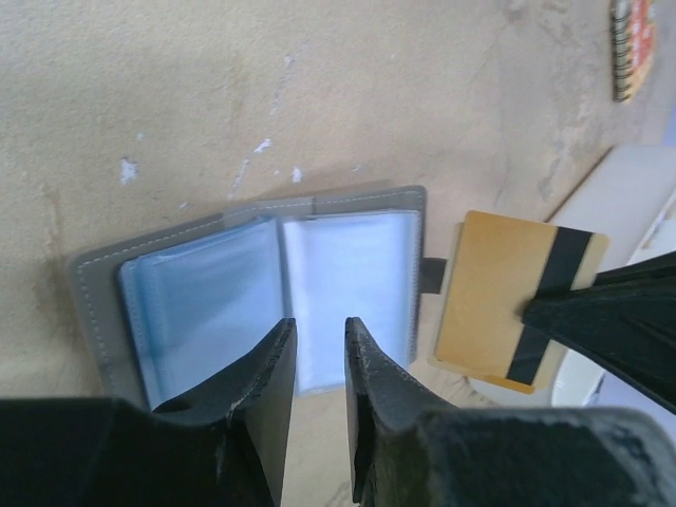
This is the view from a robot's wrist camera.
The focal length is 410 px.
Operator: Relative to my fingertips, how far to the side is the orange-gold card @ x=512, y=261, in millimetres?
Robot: My estimate is 78 millimetres right.
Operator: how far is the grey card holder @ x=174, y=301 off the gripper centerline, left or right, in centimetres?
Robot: 5.3 centimetres left to line up with the grey card holder @ x=174, y=301.
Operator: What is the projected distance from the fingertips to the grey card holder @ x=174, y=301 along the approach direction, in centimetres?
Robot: Around 0.7 centimetres to go.
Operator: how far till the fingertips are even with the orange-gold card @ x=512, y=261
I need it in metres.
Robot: 0.030 metres or so.
